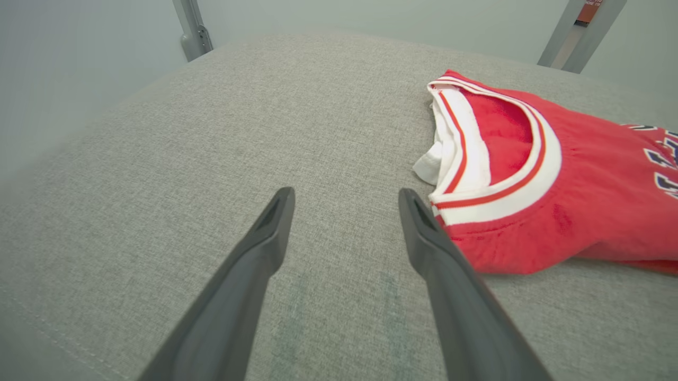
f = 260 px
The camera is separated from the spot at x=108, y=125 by 0.233 m.
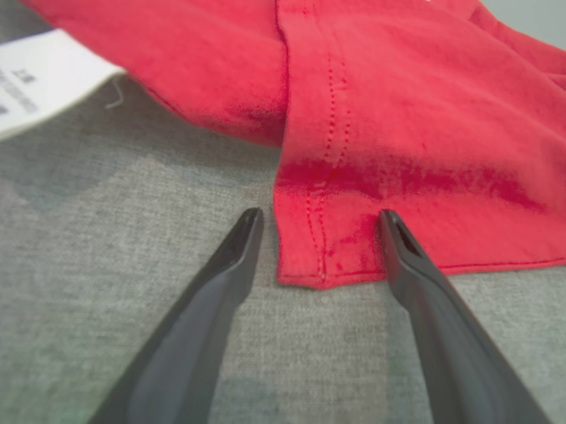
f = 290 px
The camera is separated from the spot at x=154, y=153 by 0.108 m.
